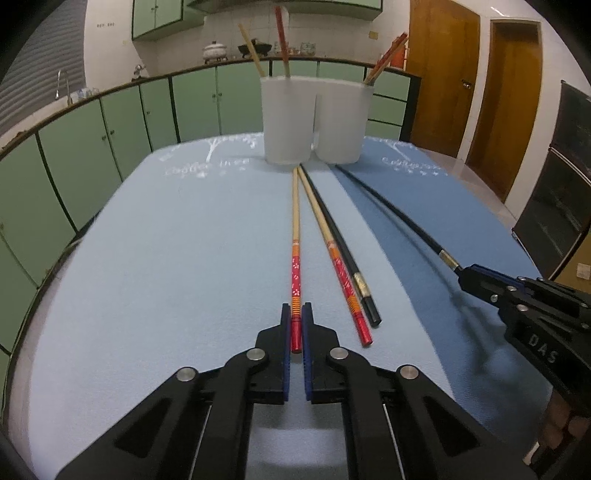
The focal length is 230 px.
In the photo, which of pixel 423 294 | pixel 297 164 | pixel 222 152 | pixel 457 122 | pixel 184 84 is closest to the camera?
pixel 423 294

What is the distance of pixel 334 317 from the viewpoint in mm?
139

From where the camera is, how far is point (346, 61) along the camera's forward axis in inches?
48.24

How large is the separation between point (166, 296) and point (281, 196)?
0.500 ft

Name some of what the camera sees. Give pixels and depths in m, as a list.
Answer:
- bamboo chopstick (296, 236): 0.183 m
- white holder (287, 122): 0.253 m

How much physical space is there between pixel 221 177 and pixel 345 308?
0.721 feet

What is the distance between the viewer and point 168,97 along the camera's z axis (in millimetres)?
1441

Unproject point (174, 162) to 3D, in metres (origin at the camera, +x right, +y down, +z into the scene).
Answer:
(-0.198, -0.144, 0.310)

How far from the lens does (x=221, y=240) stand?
18.5cm

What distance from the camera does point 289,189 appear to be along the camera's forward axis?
9.71 inches

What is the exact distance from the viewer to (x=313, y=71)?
131.7 cm

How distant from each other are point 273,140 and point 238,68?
68.22 inches

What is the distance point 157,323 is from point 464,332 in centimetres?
21.9

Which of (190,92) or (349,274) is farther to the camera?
(190,92)

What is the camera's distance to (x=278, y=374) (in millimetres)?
69

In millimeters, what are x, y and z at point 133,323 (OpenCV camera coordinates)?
(-115, 51, 124)

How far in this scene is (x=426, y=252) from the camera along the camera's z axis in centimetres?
18.4

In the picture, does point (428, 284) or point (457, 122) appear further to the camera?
point (457, 122)
